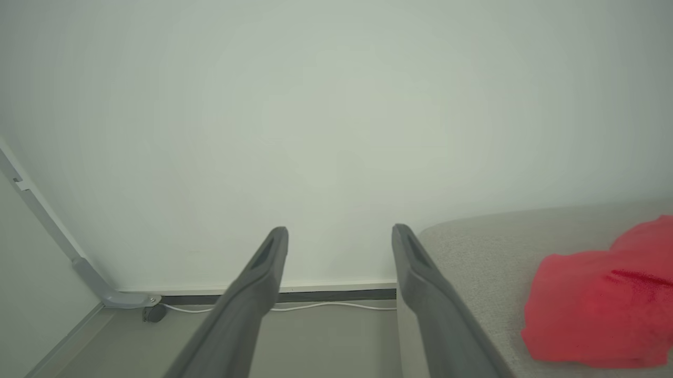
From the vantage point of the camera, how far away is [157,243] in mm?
758

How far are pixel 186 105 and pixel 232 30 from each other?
0.183 m

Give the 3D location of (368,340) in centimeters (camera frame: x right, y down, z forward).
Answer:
(8.8, 34.6, 65.9)

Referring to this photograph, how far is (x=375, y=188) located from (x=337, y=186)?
0.286 feet

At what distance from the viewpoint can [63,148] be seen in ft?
2.029

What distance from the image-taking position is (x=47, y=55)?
0.502 meters

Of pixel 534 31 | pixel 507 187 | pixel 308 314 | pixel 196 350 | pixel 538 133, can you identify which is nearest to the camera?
pixel 196 350

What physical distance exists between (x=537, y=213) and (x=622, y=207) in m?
0.112

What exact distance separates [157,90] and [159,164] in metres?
0.175

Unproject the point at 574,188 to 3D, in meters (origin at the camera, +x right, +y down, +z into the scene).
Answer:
(0.522, -0.039, 0.540)

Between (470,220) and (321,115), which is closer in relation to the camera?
(470,220)

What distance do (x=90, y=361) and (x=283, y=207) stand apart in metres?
0.752

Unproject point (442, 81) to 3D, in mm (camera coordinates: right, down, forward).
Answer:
(196, -227, 463)

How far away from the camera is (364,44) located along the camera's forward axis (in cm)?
44.6

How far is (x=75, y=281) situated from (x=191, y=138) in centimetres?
65.3

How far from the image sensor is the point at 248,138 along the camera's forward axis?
55.9 centimetres

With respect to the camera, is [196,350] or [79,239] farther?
[79,239]

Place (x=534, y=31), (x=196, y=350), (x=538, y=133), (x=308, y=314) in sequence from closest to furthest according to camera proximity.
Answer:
1. (x=196, y=350)
2. (x=534, y=31)
3. (x=538, y=133)
4. (x=308, y=314)

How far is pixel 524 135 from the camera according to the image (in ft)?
1.626

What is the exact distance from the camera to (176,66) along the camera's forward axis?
19.51 inches

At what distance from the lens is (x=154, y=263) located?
0.804m

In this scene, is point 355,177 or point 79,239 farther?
point 79,239

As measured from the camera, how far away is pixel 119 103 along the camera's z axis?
54.5 centimetres
